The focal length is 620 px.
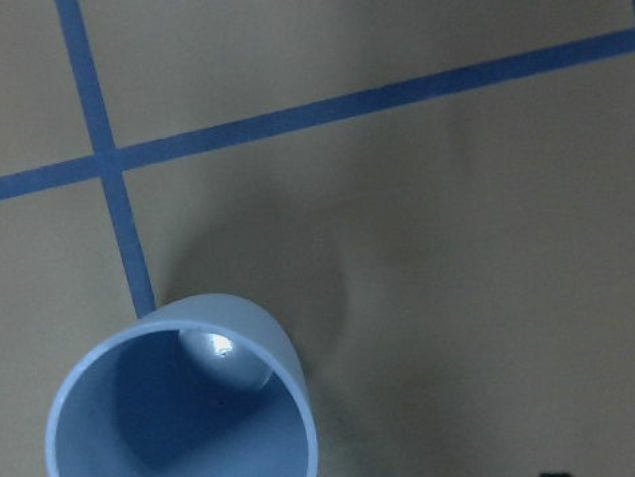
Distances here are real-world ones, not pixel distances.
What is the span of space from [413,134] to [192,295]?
115 millimetres

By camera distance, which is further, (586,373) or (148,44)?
(586,373)

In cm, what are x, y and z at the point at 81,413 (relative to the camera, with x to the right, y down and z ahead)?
(-7.7, 5.7, 19.7)

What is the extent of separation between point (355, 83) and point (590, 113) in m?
0.098

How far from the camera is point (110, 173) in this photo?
257 millimetres

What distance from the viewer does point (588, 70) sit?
0.851 ft

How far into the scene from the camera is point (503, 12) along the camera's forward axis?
0.256m

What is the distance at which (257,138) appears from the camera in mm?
258

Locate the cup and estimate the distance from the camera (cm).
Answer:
[184, 441], 23.6 cm

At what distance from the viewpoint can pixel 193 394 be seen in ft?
0.849

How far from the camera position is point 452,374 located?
0.272m

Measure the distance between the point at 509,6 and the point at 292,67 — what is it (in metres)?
0.090

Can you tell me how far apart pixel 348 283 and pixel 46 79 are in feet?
0.493

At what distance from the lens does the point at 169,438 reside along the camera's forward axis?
0.767 ft

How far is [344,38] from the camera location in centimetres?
25.4

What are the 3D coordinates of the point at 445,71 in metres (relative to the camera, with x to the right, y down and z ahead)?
(0.052, -0.068, 0.257)
